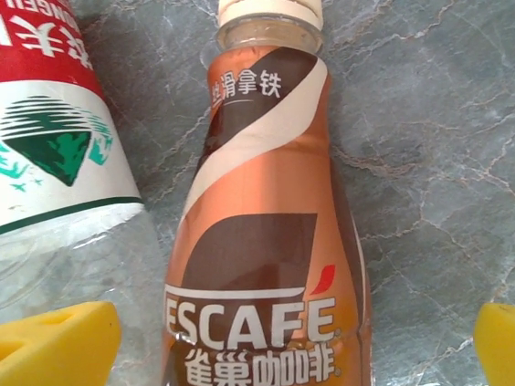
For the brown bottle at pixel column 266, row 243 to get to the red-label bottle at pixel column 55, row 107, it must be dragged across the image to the left.
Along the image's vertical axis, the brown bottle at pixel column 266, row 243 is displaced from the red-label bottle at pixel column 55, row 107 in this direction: down.
